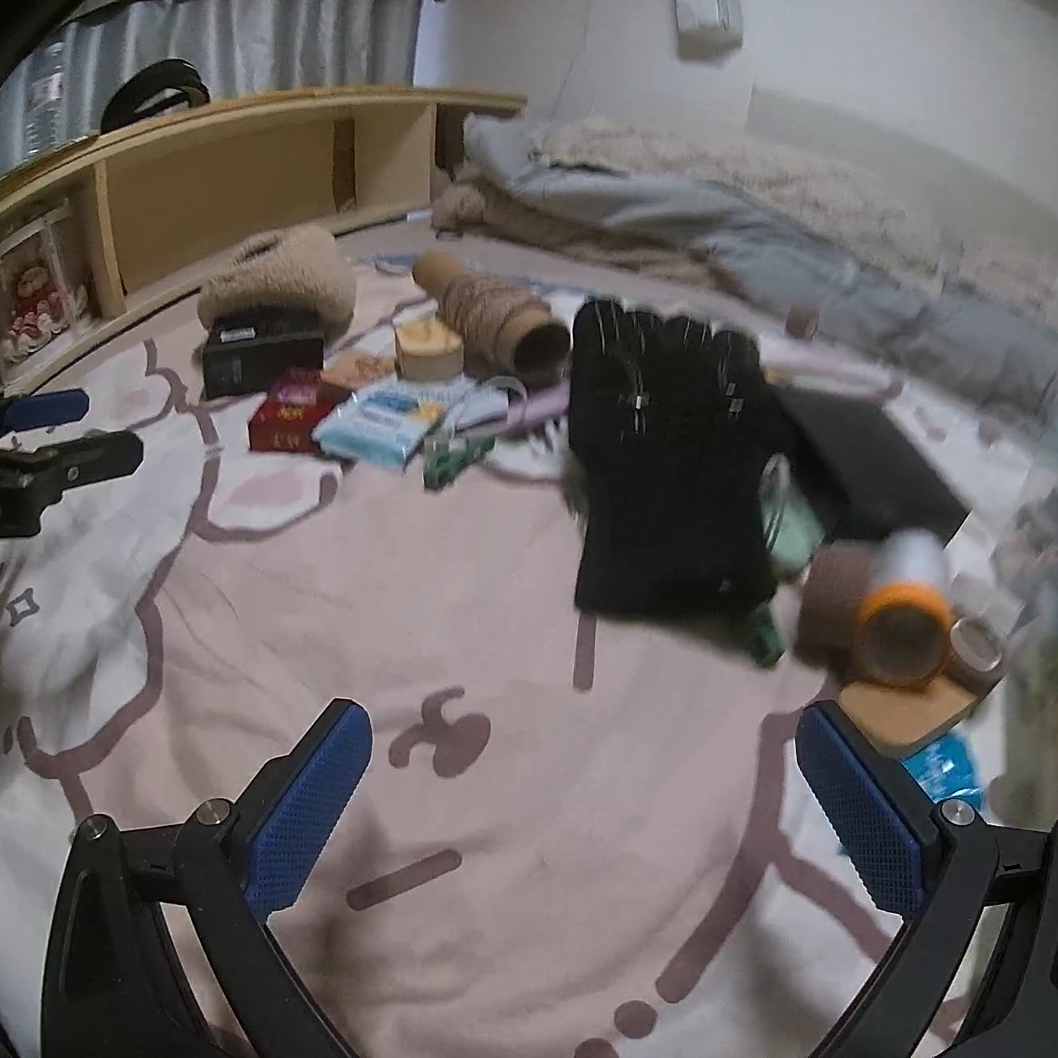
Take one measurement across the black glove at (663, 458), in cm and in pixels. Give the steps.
Physical size ≈ 8.7 cm
Edge pixels: (577, 458), (768, 458)
Apparent size = 768 − 577 = 191 px
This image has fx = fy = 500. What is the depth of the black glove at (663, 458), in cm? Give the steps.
Distance = focal length × physical size ÷ apparent size = 500 × 8.7 ÷ 191 = 22.8 cm
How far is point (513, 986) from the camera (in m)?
0.10
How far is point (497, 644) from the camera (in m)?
0.18
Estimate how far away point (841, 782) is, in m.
0.08
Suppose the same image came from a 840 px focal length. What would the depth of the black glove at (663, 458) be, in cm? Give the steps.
Distance = focal length × physical size ÷ apparent size = 840 × 8.7 ÷ 191 = 38.3 cm
